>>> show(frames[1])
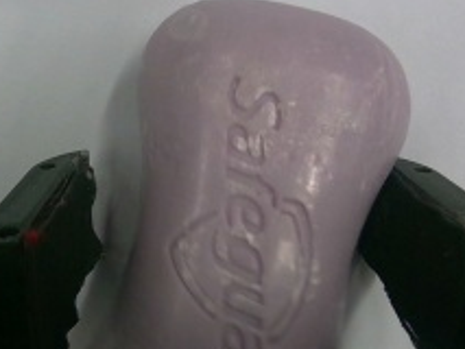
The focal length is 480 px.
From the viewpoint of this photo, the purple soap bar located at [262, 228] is 2.8 in away.
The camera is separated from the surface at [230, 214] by 2.8 in.
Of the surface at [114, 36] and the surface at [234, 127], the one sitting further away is the surface at [114, 36].
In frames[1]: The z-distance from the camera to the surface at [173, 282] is 2.8 in.
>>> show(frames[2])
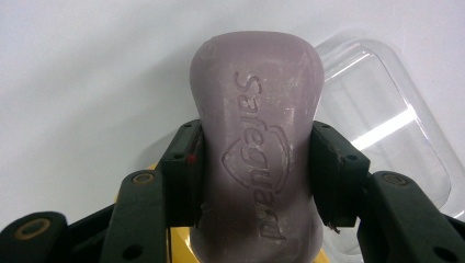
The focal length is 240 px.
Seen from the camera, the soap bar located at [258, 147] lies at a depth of 3.2 in.
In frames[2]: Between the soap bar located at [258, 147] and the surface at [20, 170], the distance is 7.3 in.
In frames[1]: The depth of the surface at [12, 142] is 4.2 in.
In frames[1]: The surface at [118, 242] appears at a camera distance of 3.7 in.
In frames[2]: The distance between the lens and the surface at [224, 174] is 3.2 in.
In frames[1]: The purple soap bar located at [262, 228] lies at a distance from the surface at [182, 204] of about 0.5 in.
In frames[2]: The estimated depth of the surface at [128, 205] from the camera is 2.4 in.
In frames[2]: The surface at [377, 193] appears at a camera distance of 2.6 in.
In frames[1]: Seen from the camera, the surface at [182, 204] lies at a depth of 2.8 in.
